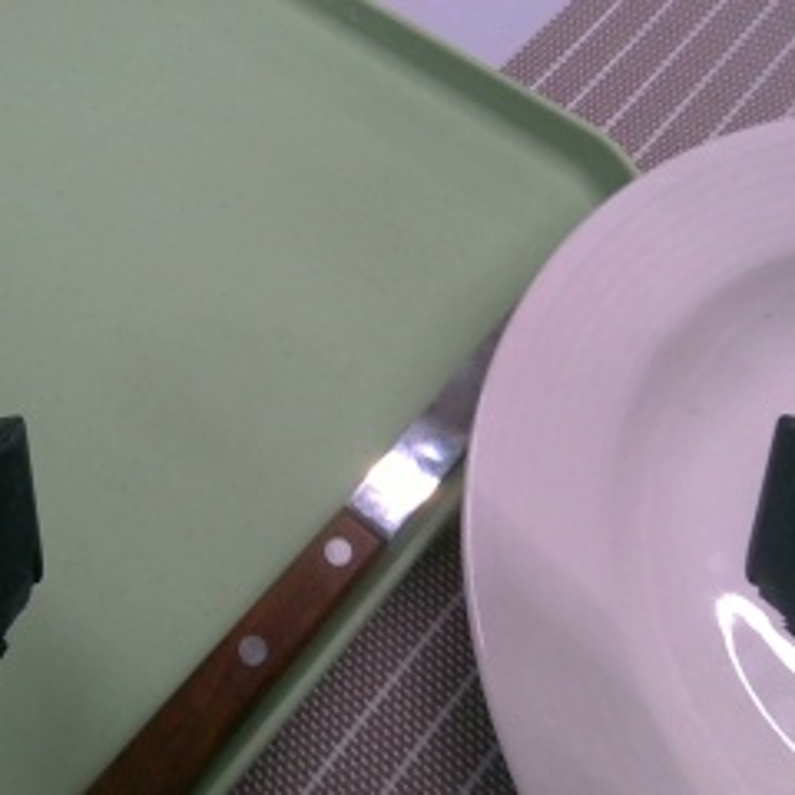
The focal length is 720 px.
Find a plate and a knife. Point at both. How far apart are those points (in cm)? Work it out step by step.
Plate: pixel (790, 279), depth ≈ 16.8 cm
Knife: pixel (160, 763), depth ≈ 14.3 cm
Difference across the image ≈ 17.4 cm
Depth difference = 16.8 − 14.3 = 2.5 cm
Total distance = √(difference across the image² + depth difference²) = √(17.4² + 2.5²) = 17.6 cm
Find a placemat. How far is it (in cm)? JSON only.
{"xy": [677, 74], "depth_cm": 22.1}
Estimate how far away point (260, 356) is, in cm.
18.9
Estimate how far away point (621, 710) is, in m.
0.134
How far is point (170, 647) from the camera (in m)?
0.163
